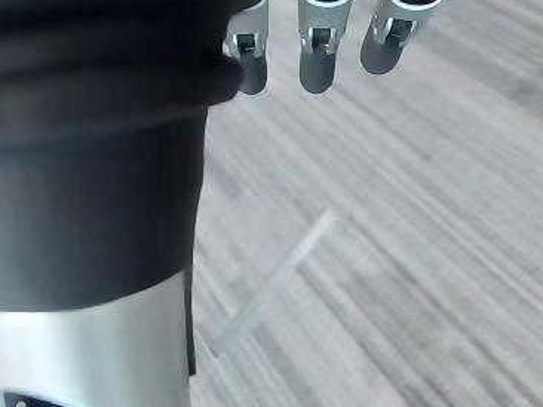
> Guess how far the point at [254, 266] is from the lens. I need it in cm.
approximately 76.4 cm
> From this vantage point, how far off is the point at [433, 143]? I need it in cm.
approximately 62.1 cm
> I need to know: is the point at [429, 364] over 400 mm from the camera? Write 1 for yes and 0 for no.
1
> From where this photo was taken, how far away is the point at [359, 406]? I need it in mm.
approximately 625 mm
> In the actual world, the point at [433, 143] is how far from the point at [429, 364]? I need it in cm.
approximately 29.1 cm
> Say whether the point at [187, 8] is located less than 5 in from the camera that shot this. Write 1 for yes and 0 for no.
1
